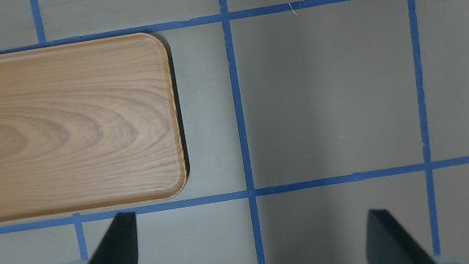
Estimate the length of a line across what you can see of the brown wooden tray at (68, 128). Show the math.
Physical size ≈ 22.3 cm
Edge pixels: (52, 46), (76, 210)
Apparent size = sqrt((76 - 52)^2 + (210 - 46)^2) = 166 px
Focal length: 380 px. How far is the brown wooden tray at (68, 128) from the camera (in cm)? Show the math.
Depth = focal length * physical size / apparent size = 380 * 22.3 / 166 = 51.0 cm
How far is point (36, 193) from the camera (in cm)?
51.6
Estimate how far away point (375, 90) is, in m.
0.504
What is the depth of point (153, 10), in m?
0.495
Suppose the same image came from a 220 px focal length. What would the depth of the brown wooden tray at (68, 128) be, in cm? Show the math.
Depth = focal length * physical size / apparent size = 220 * 22.3 / 166 = 29.6 cm
